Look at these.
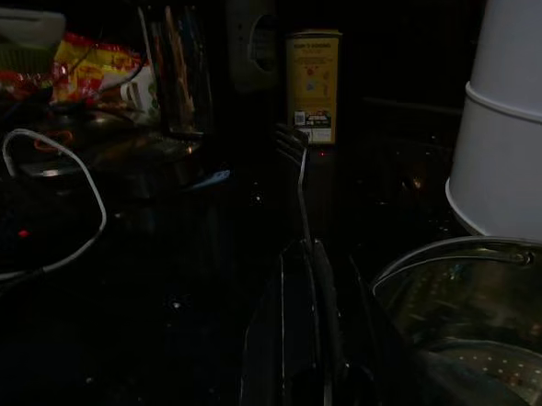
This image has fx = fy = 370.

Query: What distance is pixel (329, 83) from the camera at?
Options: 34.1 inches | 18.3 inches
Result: 18.3 inches
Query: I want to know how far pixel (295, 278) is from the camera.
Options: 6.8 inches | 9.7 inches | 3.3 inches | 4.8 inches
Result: 3.3 inches
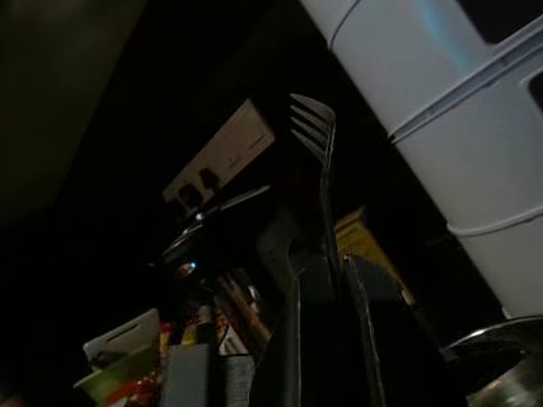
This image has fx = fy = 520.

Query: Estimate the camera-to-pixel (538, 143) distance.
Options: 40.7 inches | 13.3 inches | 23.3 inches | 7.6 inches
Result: 13.3 inches
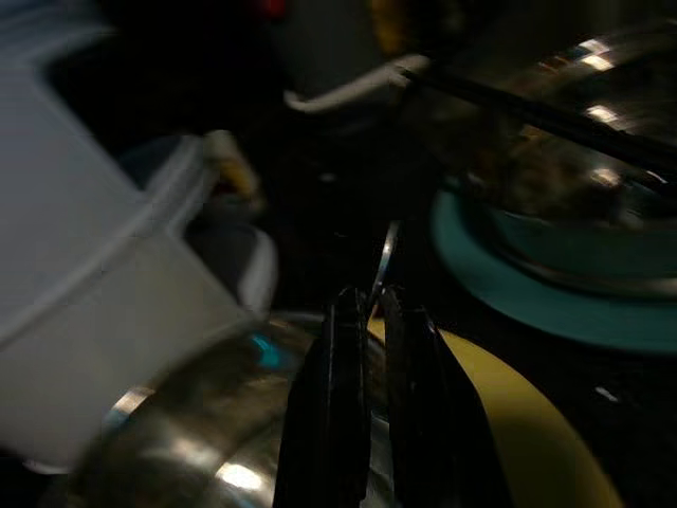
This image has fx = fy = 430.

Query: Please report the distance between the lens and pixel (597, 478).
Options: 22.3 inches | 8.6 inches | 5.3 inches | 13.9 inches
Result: 5.3 inches
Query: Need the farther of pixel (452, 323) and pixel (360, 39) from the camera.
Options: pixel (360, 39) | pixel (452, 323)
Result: pixel (360, 39)
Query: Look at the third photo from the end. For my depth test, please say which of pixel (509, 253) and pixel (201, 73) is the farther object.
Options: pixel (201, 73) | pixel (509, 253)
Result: pixel (201, 73)
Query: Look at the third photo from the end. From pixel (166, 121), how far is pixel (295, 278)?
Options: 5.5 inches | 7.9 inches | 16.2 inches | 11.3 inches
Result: 16.2 inches
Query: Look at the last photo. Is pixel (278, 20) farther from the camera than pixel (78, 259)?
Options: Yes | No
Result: Yes
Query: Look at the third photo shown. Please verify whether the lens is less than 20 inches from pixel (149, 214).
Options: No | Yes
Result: Yes
